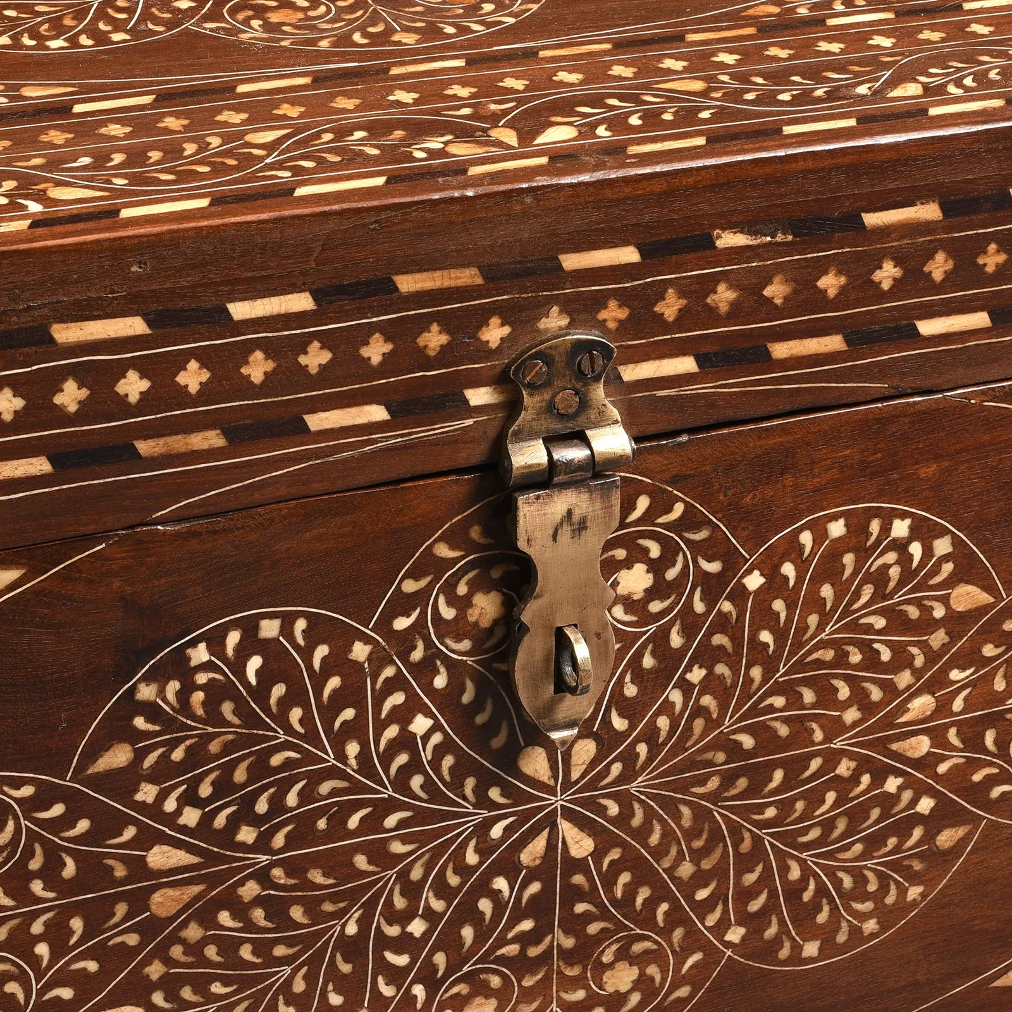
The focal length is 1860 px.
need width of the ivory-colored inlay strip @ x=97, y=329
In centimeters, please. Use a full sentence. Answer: The breadth of the ivory-colored inlay strip @ x=97, y=329 is about 0.5 cm.
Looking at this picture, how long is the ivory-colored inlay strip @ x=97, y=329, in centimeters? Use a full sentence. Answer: The estimate for the length of the ivory-colored inlay strip @ x=97, y=329 is 2.4 cm.
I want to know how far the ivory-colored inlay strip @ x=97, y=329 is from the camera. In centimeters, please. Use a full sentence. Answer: The ivory-colored inlay strip @ x=97, y=329 has a depth from the camera of 46.1 cm.
